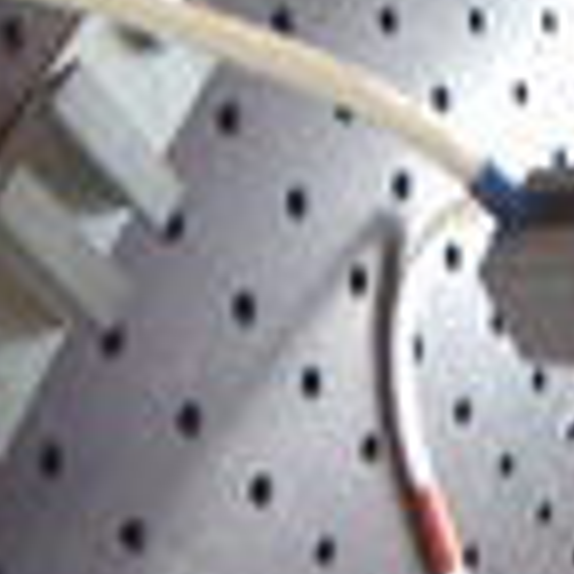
> What's farther from the viewpoint: the point at (171, 243) or the point at (562, 506)? Tell me briefly.
The more distant is the point at (562, 506).
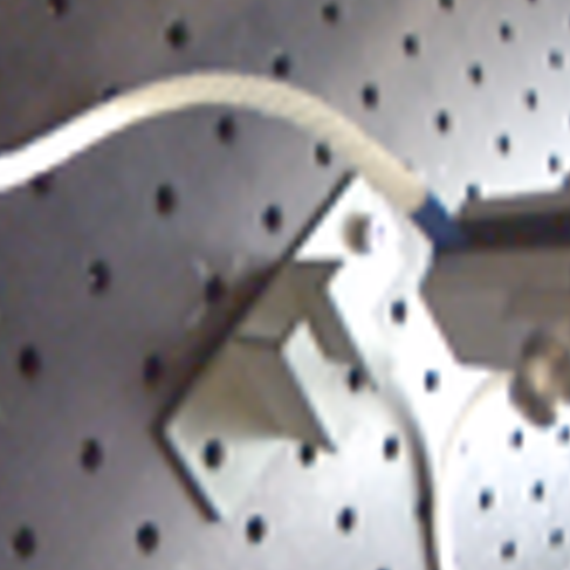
> What's farther from the viewpoint: the point at (381, 552) or the point at (99, 250)? Tell me briefly.
The more distant is the point at (381, 552).
